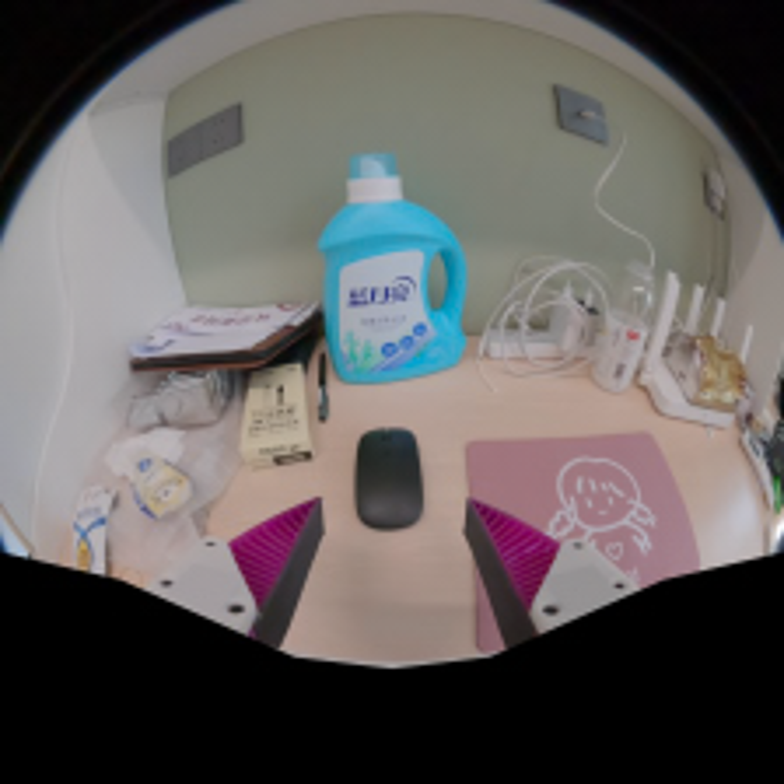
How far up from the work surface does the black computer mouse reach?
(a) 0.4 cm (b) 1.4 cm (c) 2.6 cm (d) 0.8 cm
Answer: c
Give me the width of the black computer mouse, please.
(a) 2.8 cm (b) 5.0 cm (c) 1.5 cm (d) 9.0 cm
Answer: b
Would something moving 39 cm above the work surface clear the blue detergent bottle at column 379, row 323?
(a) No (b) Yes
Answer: b
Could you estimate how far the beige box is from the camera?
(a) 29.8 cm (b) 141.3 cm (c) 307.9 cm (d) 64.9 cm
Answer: a
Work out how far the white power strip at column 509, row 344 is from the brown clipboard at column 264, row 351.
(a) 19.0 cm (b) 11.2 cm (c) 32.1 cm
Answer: c
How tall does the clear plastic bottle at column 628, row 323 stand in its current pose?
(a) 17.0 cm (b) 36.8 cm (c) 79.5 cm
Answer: a
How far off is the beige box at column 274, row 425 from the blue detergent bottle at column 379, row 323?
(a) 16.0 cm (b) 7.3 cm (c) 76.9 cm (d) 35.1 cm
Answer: a
